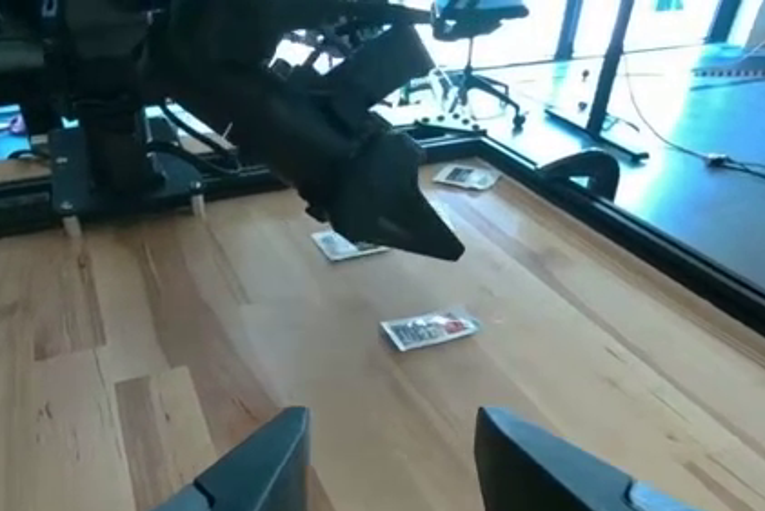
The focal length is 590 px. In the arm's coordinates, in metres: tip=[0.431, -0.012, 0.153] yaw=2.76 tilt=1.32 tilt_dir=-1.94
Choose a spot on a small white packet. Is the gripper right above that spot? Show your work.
Small white packet: at (426, 330)
Spot straight below the gripper: below the picture
Offset right in the picture ≈ 0.035 m
Offset up in the picture ≈ 0.243 m
Picture right, in the arm's axes = (cos(yaw), sin(yaw)) = (cos(2.76), sin(2.76)) = (-0.928, 0.372)
Picture up, in the arm's axes = (-sin(yaw), cos(yaw)) = (-0.372, -0.928)
Move = offset right · picture right + offset up · picture up = 0.035 · (-0.928, 0.372) + 0.243 · (-0.372, -0.928) = (-0.123, -0.212) m
Goal = tip + move = (0.431, -0.012) + (-0.123, -0.212) = (0.308, -0.224) m
Distance to move = √((-0.123)² + (-0.212)²) = 0.245 m
Lined up (within 0.02 m)? 0.245 ≥ 0.02, so no
